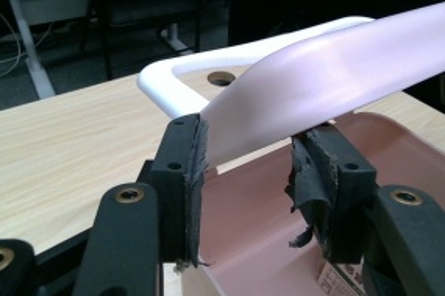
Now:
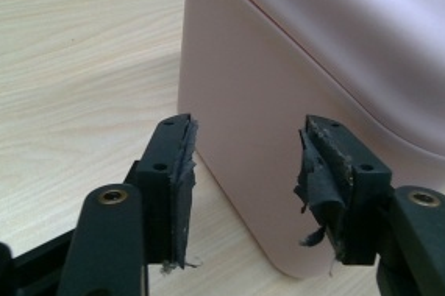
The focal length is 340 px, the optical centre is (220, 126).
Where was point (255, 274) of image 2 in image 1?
out of view
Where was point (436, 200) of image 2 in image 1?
on the gripper
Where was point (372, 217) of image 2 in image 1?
on the gripper
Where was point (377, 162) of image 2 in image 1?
on the gripper
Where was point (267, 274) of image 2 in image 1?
out of view
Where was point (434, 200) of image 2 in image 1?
on the gripper
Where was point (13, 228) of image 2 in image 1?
out of view
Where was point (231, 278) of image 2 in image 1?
out of view
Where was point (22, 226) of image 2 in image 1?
out of view
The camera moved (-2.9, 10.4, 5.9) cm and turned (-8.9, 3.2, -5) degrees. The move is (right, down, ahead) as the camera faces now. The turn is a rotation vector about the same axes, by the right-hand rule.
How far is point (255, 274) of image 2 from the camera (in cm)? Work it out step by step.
In image 1: out of view, so can't triangulate
Depth by eye ≈ 18.7 cm
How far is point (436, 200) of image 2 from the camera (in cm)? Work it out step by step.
In image 1: it moves with the camera, so can't triangulate
Depth by eye ≈ 7.0 cm
